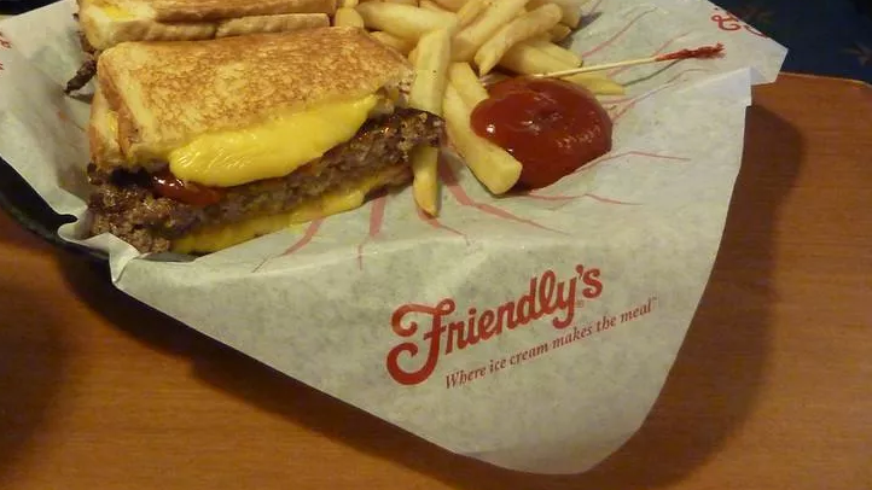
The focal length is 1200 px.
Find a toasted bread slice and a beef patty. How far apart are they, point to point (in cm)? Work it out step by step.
Toasted bread slice: pixel (237, 82), depth ~ 42.0 cm
Beef patty: pixel (257, 197), depth ~ 40.7 cm
Offset in the image plane ~ 4.1 cm
Depth offset = 42.0 - 40.7 = 1.3 cm
Distance = sqrt(offset in the image plane**2 + depth offset**2) = sqrt(4.1**2 + 1.3**2) = 4.3 cm
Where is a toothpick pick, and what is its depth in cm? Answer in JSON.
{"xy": [637, 62], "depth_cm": 46.5}
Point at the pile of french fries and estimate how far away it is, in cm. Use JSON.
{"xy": [448, 13], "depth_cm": 47.9}
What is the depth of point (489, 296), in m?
0.360
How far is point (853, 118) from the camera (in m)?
0.498
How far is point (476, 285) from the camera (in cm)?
36.0
